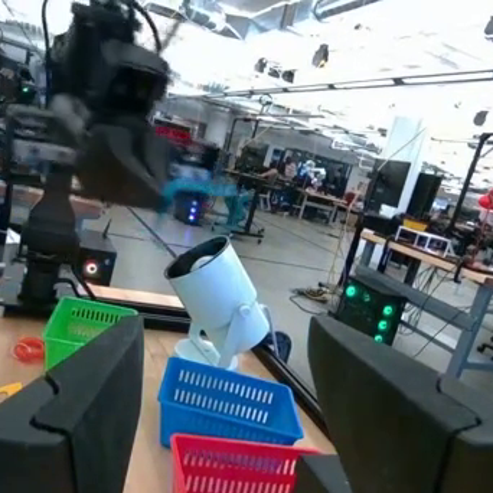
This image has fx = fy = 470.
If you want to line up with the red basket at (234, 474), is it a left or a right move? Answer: Right
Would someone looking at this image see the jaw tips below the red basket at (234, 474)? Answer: No
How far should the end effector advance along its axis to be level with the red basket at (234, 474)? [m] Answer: 0.240 metres
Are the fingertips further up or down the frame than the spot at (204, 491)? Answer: Up
